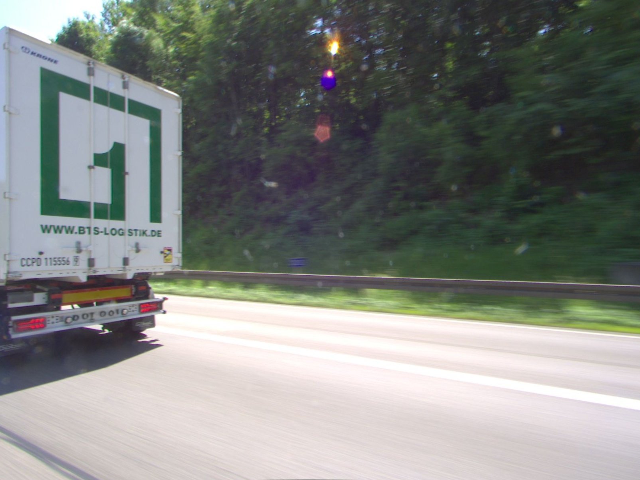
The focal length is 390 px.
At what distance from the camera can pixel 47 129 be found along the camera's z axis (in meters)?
4.33

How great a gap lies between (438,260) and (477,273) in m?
1.44

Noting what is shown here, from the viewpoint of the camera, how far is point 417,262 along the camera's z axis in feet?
41.8

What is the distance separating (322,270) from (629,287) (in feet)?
28.5

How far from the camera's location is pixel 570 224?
11.9 m

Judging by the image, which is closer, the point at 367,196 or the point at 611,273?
the point at 611,273

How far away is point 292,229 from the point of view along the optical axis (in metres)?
17.7

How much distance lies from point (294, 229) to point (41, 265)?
13.6 metres

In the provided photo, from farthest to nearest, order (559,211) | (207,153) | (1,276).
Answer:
(559,211) > (207,153) > (1,276)

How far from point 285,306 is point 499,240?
735 cm

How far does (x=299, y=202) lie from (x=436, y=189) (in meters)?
7.53

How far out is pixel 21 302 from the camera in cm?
462

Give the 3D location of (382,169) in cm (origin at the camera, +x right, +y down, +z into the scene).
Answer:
(277, -301, 1755)

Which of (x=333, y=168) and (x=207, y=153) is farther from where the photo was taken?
(x=333, y=168)

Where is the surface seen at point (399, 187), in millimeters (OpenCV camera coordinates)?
(3941, -2499, 19688)

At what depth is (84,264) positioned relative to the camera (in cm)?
464

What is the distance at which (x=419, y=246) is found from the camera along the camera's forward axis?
13.6 m

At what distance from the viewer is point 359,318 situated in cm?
857

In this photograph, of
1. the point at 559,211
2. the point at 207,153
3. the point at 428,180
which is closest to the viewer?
the point at 207,153

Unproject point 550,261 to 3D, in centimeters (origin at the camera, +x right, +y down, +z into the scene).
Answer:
(645, 59, 1123)

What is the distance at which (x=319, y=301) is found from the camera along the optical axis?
34.1 feet

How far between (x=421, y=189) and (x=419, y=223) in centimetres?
245
